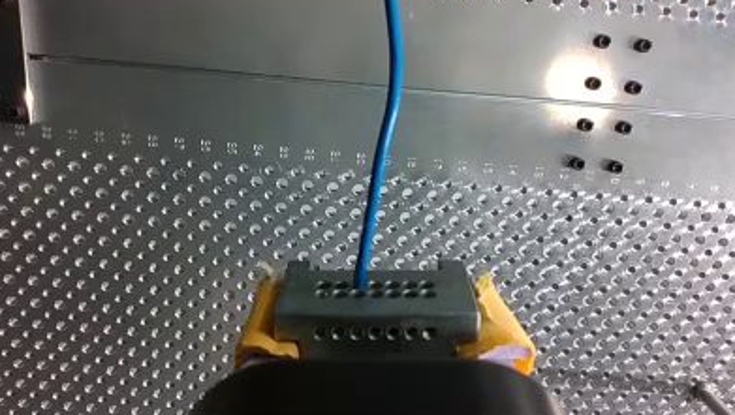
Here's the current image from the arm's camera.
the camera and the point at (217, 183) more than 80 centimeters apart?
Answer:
No
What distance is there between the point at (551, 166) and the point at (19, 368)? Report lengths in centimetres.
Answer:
48.1
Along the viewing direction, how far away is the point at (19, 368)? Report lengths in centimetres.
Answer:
49.1
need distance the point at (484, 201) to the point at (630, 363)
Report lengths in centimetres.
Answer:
20.0
